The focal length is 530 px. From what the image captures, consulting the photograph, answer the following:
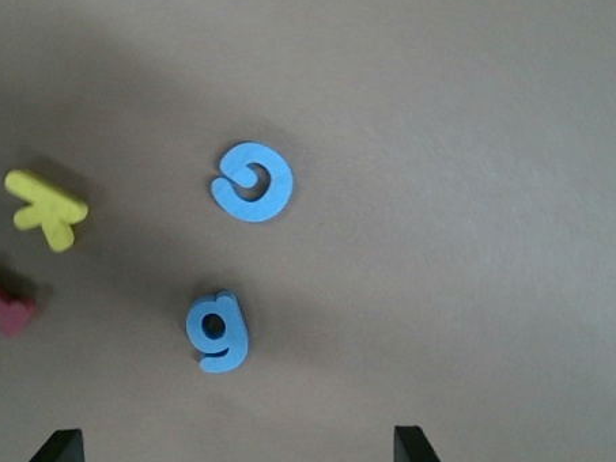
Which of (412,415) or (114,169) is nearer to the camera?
(114,169)

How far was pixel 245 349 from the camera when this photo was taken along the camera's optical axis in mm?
225

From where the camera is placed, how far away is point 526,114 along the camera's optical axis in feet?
0.740

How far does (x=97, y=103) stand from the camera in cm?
21.4

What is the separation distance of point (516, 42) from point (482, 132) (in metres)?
0.038

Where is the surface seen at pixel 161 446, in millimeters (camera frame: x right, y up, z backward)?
(-68, -100, -237)

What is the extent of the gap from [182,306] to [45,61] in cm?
11.7

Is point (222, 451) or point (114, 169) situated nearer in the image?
point (114, 169)

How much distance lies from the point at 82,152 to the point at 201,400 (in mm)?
121

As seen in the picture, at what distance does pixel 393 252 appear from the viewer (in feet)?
0.756

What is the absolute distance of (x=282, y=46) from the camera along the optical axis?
21.5cm

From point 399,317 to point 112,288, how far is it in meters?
0.127

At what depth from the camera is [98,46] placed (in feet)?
0.690

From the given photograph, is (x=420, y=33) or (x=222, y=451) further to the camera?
(x=222, y=451)

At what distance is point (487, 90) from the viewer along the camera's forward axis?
223 millimetres

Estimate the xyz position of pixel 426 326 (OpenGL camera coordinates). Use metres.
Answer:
(0.052, -0.043, -0.236)

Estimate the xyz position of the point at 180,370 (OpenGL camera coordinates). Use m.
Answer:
(-0.058, -0.063, -0.232)

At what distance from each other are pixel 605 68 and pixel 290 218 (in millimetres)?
144

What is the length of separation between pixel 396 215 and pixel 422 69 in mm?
60

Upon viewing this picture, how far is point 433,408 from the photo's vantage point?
9.53 inches

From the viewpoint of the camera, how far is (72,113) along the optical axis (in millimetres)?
213
